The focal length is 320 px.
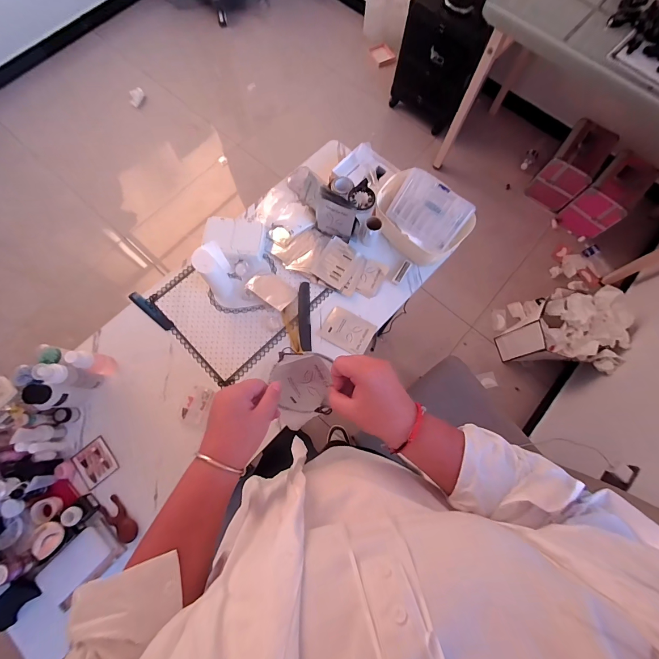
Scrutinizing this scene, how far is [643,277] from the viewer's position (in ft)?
4.863

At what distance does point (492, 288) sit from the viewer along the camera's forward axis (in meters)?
1.975

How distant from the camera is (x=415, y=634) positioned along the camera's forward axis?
188 mm

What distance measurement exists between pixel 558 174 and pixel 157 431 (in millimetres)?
1904

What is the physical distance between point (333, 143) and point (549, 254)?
1484mm

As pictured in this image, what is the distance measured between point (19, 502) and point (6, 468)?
73 millimetres

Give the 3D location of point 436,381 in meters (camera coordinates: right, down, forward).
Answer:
(0.371, 0.180, 1.104)

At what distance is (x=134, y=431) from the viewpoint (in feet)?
2.159

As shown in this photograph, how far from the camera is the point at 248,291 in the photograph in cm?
72.4

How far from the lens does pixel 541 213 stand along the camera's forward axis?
168.1 cm

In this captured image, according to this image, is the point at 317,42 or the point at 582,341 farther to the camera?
the point at 317,42

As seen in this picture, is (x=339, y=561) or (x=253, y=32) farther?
(x=253, y=32)

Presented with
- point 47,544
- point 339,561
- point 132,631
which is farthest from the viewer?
point 47,544

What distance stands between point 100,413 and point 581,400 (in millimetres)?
1673

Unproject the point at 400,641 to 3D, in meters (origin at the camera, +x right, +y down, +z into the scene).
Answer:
(0.041, 0.182, 0.186)

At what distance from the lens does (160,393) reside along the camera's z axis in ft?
2.224

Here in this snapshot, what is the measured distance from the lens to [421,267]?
2.451ft

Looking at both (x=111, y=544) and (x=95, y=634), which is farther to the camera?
(x=111, y=544)

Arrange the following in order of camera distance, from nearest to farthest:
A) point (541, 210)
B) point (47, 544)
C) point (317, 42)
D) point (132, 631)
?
point (132, 631) < point (47, 544) < point (541, 210) < point (317, 42)

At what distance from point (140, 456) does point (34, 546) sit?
197 millimetres

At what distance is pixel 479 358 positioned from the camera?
1.464 meters

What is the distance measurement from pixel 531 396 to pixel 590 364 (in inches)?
10.86

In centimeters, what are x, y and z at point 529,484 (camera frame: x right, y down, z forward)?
(22.4, 17.2, 35.4)
